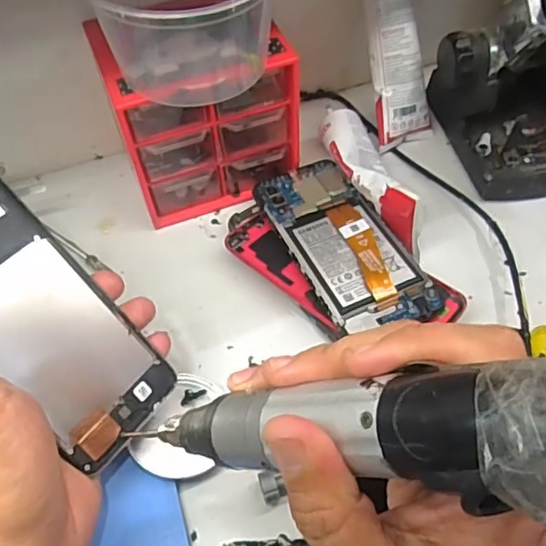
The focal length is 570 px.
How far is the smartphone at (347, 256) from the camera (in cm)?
41.2
